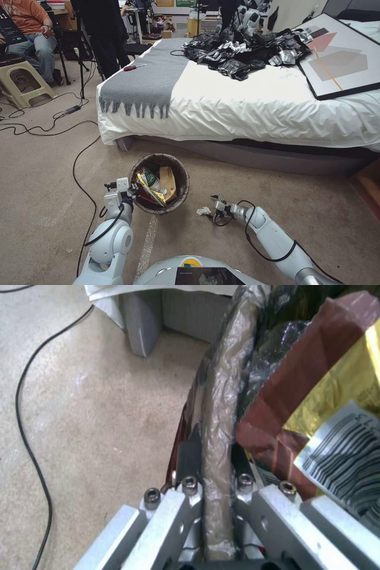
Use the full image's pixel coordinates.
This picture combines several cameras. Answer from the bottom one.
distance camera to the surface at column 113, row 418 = 49.3 centimetres
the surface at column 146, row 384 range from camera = 55.3 centimetres
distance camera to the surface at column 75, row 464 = 43.4 centimetres
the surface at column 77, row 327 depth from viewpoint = 65.9 centimetres
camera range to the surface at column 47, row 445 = 45.2 centimetres
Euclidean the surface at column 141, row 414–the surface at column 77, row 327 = 38.4 centimetres
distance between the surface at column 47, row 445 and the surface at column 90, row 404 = 12.0 centimetres
